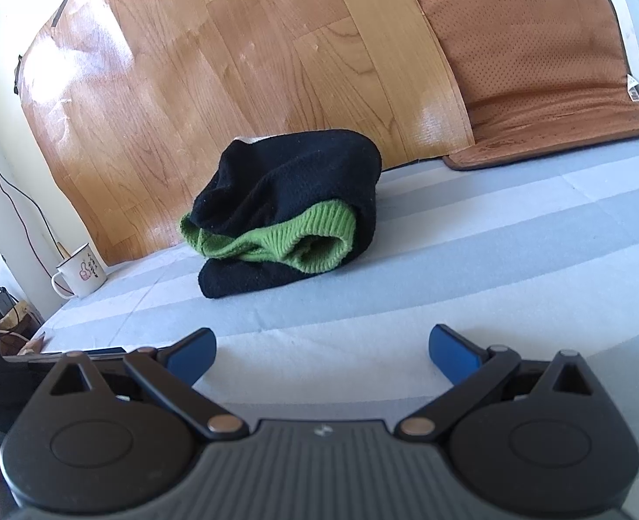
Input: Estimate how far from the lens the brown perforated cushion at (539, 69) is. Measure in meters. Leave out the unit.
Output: 0.245
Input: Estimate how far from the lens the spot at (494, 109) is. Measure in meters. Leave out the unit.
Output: 0.283
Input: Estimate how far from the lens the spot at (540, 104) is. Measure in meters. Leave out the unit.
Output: 0.263
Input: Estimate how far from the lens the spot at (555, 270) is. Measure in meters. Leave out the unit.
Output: 0.134
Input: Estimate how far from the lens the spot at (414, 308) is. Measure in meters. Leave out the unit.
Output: 0.161
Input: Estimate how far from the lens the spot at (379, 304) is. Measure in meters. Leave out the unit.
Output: 0.176
